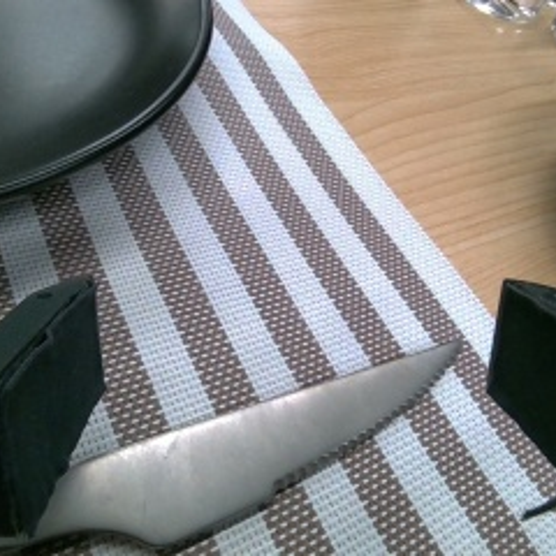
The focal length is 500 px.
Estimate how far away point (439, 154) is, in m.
0.20
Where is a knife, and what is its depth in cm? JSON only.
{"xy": [249, 455], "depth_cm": 11.4}
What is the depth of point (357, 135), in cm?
19.6
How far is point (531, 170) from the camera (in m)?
0.21
